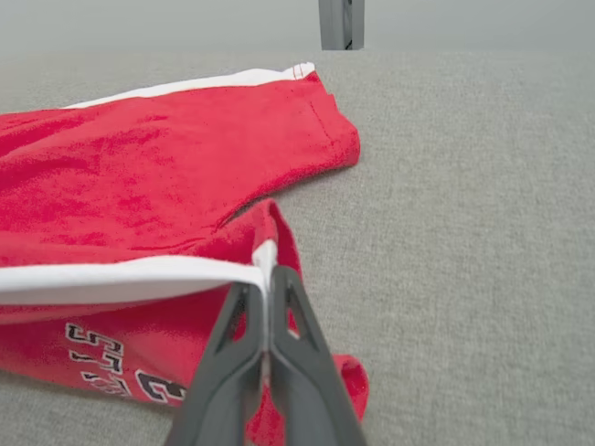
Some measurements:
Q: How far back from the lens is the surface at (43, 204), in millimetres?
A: 251 mm
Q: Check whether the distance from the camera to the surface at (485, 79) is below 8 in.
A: no
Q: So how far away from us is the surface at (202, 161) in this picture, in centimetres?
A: 27.2 cm
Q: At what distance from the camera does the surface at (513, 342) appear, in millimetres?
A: 190 mm
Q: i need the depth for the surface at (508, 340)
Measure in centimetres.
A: 19.1 cm
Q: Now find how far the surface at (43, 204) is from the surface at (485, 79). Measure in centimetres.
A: 32.1 cm
